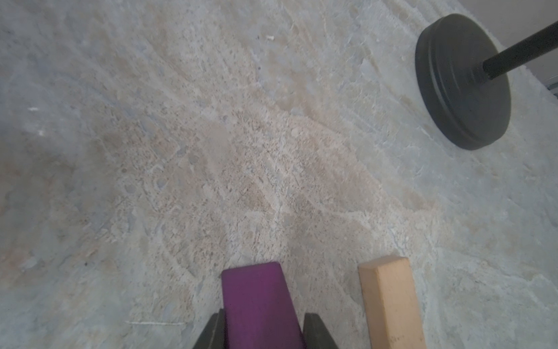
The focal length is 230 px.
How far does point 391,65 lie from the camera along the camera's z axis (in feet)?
0.677

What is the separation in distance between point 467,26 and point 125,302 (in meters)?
0.351

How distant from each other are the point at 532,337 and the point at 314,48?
0.992 feet

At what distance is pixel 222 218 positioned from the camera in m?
0.114

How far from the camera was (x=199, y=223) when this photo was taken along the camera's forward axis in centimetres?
10.9

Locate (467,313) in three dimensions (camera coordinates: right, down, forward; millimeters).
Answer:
(147, 101, 177)

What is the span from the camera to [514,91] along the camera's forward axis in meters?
0.299

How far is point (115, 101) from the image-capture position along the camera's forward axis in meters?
0.106

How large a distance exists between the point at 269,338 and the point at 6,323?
96 millimetres

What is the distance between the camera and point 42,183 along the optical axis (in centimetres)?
8.7

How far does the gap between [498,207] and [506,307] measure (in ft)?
0.277

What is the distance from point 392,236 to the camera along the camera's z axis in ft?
0.532

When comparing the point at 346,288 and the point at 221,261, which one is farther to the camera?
the point at 346,288

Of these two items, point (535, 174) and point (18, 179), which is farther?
point (535, 174)

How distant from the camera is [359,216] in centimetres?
15.3

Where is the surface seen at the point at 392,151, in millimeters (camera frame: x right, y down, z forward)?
(87, -16, 182)

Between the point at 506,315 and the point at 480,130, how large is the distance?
5.91 inches

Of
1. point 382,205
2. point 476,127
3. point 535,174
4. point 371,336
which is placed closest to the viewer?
point 371,336

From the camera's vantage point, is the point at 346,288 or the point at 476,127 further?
the point at 476,127

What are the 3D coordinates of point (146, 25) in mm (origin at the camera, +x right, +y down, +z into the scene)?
(-71, -74, 122)

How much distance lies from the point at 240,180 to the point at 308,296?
71mm

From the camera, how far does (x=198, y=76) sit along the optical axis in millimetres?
127

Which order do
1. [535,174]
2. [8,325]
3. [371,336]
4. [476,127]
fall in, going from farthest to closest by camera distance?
[535,174] > [476,127] > [371,336] > [8,325]
